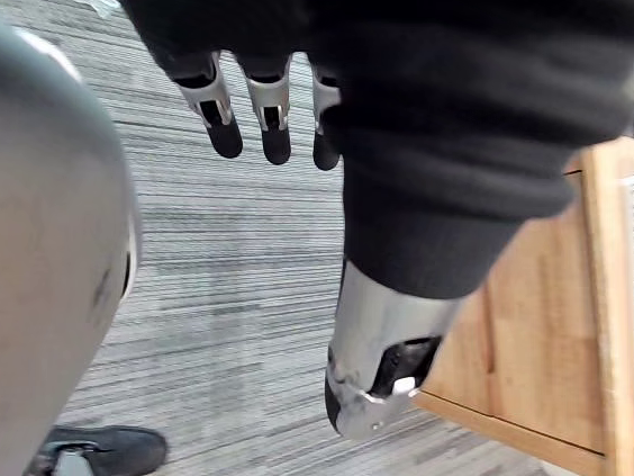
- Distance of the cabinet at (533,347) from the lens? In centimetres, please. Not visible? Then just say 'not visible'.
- I'd say 44.5 centimeters.
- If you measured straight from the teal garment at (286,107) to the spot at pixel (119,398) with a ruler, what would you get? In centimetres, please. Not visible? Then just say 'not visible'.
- not visible
